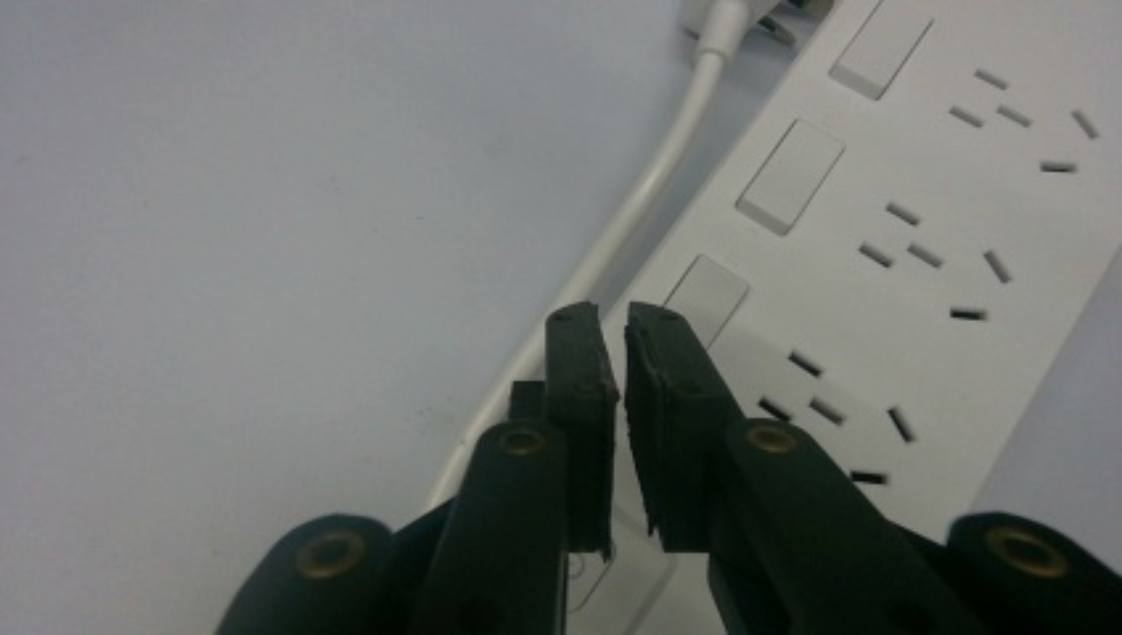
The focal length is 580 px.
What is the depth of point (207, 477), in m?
0.155
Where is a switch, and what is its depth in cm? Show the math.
Position in the image: (781, 191)
Endpoints: (768, 161), (814, 192)
Size in pixels = √((814 - 768)² + (192 - 161)²) = 55 px
True size ≈ 1.3 cm
Distance from the camera = focal length × true size / size in pixels = 580 × 1.3 / 55 = 13.7 cm
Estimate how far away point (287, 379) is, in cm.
16.1
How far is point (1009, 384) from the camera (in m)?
0.122
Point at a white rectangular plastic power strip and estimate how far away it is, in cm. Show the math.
Position in the image: (877, 263)
Endpoints: (755, 123), (1080, 311)
Size in pixels = √((1080 - 755)² + (311 - 123)²) = 375 px
True size ≈ 8.2 cm
Distance from the camera = focal length × true size / size in pixels = 580 × 8.2 / 375 = 12.7 cm
